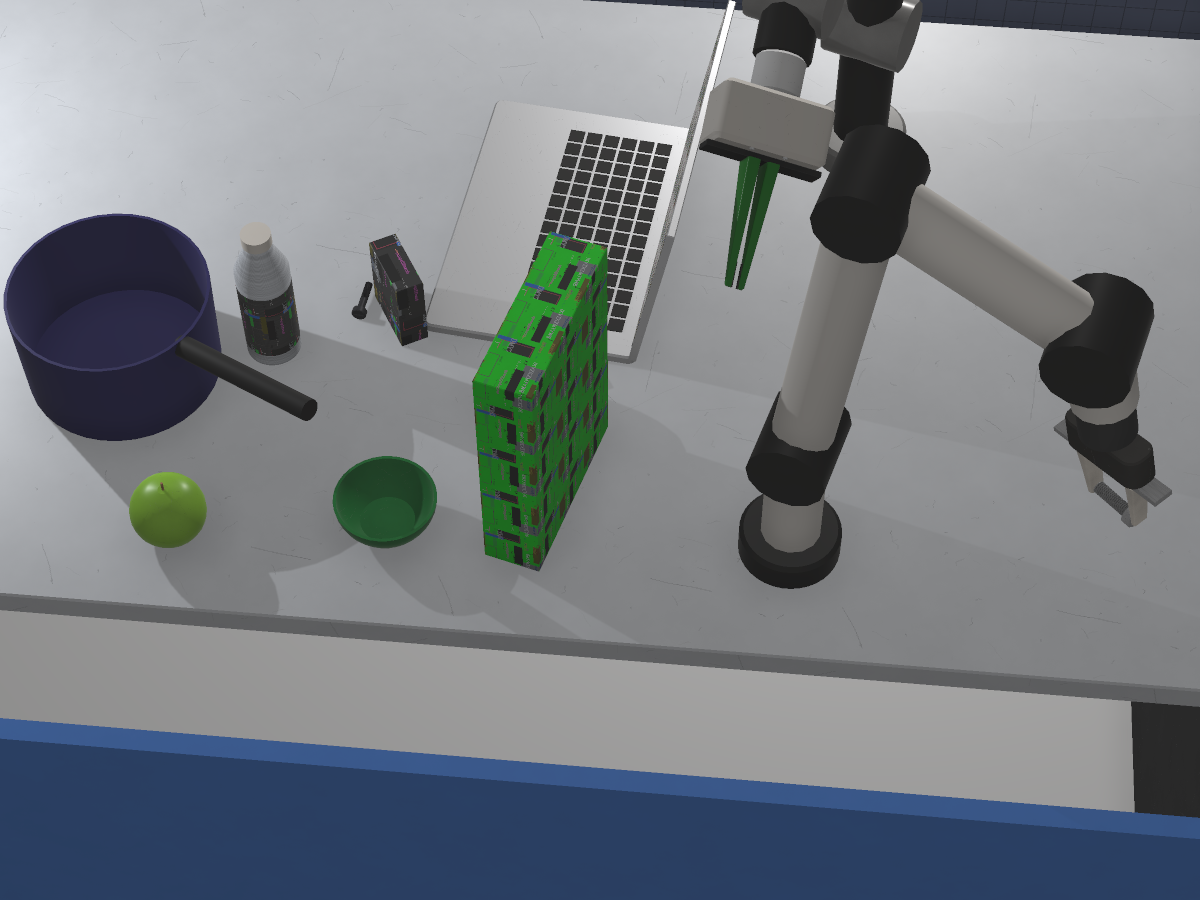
Input: Calculate the distance from the box @ (x=398, y=289) to the bottle @ (x=266, y=297). I need it in feet. Answer in a sentence.
Output: The distance from the box @ (x=398, y=289) to the bottle @ (x=266, y=297) is 0.4 feet.
Input: How far away from the viewer does the bottle @ (x=266, y=297) sit? I need it in feet. Answer in a sentence.
Output: From the look of it, the bottle @ (x=266, y=297) is 8.1 feet from the camera.
Input: Let me know the depth of the laptop @ (x=574, y=197). I need it in feet. Answer in a sentence.
Output: Relative to the camera, the laptop @ (x=574, y=197) sits at a depth of 8.7 feet.
Input: How far is it from the bolt @ (x=361, y=308) over to the laptop @ (x=574, y=197)? I need it in feet. Answer in a sentence.
Output: The bolt @ (x=361, y=308) and the laptop @ (x=574, y=197) sit about 0.9 feet from each other.
